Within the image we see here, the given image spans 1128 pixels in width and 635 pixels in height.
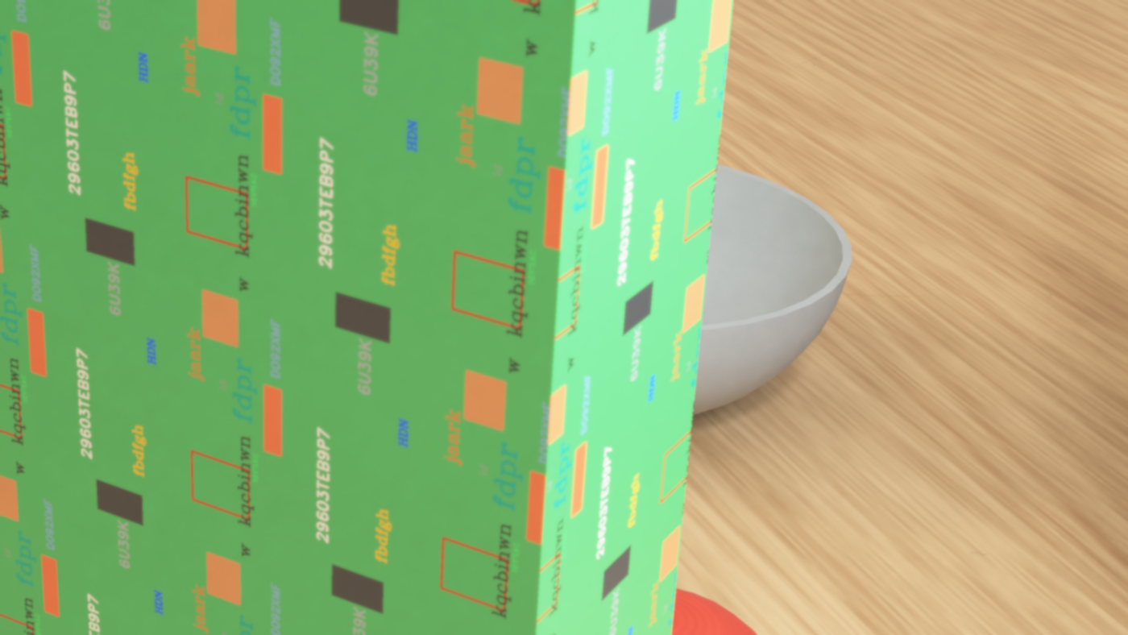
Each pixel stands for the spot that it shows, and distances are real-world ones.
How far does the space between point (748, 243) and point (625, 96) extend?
44.4 centimetres

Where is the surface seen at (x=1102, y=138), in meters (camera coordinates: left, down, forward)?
(-0.252, -0.084, 0.974)

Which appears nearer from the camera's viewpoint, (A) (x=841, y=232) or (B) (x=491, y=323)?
(B) (x=491, y=323)

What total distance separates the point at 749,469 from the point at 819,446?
31 millimetres

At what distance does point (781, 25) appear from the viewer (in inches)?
43.52

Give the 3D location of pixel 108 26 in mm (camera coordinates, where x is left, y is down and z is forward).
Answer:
(73, -46, 331)

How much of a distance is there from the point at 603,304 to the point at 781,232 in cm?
42.4

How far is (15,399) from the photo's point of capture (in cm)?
37.3

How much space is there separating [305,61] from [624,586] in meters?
0.111

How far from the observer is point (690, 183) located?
34.3cm

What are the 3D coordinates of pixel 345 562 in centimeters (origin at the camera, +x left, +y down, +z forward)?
(3.7, 4.1, 34.8)

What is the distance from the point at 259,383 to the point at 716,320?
0.415 meters

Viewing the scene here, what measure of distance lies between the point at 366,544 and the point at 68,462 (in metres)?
0.064

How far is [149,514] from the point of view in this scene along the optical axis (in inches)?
14.46

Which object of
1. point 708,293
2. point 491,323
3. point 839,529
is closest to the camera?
point 491,323

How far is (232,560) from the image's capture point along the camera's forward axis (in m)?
0.361

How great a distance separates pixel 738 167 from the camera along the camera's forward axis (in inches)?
35.89

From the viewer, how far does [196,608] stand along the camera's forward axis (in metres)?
0.370

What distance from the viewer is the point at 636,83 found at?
0.314m

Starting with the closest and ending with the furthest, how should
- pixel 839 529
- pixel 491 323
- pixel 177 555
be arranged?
pixel 491 323, pixel 177 555, pixel 839 529

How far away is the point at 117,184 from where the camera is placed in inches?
13.49

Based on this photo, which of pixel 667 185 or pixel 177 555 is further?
pixel 177 555

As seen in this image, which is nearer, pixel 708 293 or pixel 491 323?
pixel 491 323
